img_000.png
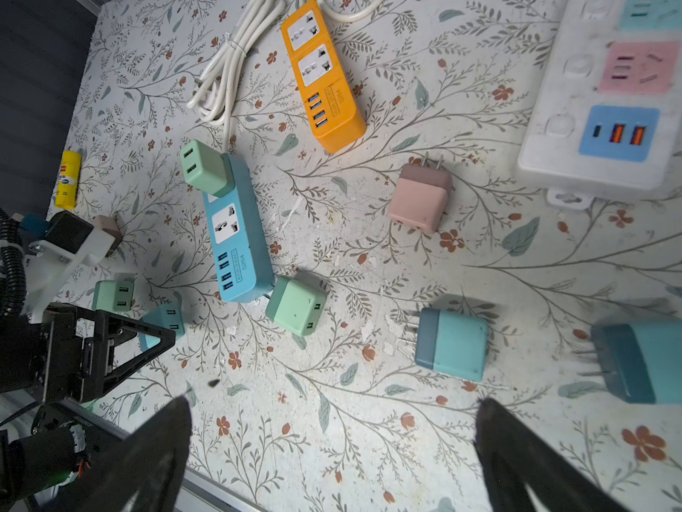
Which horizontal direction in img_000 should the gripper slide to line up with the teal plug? Right
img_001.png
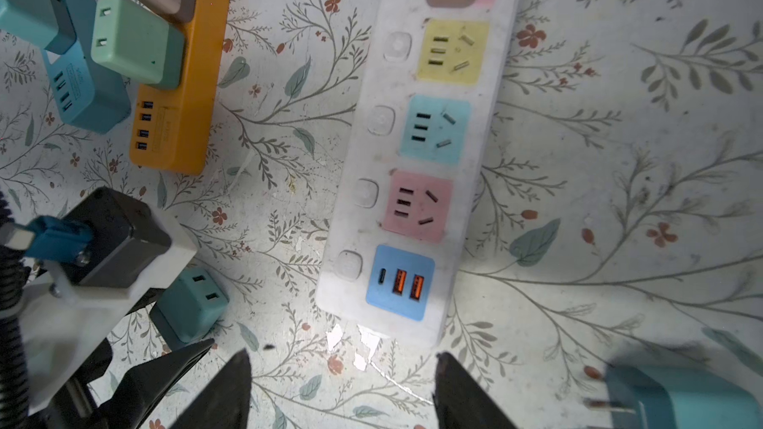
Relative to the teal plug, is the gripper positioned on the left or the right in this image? Right
